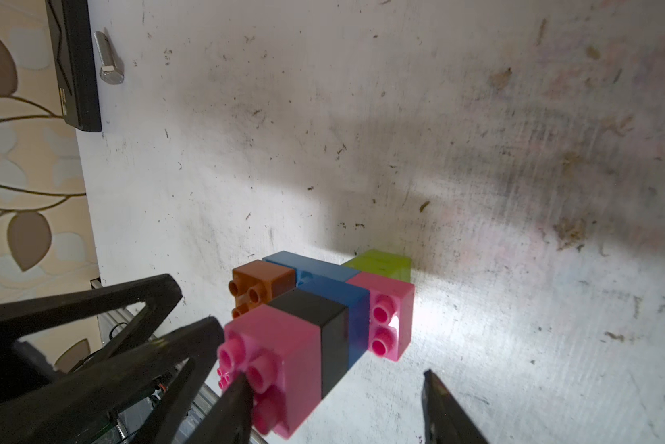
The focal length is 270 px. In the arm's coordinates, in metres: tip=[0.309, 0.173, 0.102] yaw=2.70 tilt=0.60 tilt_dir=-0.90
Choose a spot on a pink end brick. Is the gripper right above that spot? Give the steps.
Pink end brick: at (393, 293)
Going straight down, the gripper lands at: (390, 329)
Offset right in the image ≈ -0.001 m
Offset up in the image ≈ 0.016 m
Image right, in the arm's axes = (cos(yaw), sin(yaw)) = (cos(2.70), sin(2.70)) = (-0.904, 0.427)
Image up, in the arm's axes = (-sin(yaw), cos(yaw)) = (-0.427, -0.904)
Move = offset right * image right + offset up * image up = -0.001 * (-0.904, 0.427) + 0.016 * (-0.427, -0.904) = (-0.006, -0.015) m
Target = tip + move = (0.309, 0.173) + (-0.006, -0.015) = (0.303, 0.158) m
Distance to move = sqrt((-0.006)^2 + (-0.015)^2) = 0.016 m
Lined up (within 0.02 m)? 0.016 < 0.02, so yes
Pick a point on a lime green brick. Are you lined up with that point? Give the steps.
Lime green brick: at (379, 263)
Going straight down, the gripper lands at: (390, 329)
Offset right in the image ≈ -0.024 m
Offset up in the image ≈ 0.018 m
Image right, in the arm's axes = (cos(yaw), sin(yaw)) = (cos(2.70), sin(2.70)) = (-0.904, 0.427)
Image up, in the arm's axes = (-sin(yaw), cos(yaw)) = (-0.427, -0.904)
Move = offset right * image right + offset up * image up = -0.024 * (-0.904, 0.427) + 0.018 * (-0.427, -0.904) = (0.014, -0.027) m
Target = tip + move = (0.309, 0.173) + (0.014, -0.027) = (0.323, 0.146) m
Distance to move = sqrt(0.014^2 + (-0.027)^2) = 0.030 m
Lined up (within 0.02 m)? 0.030 >= 0.02, so no
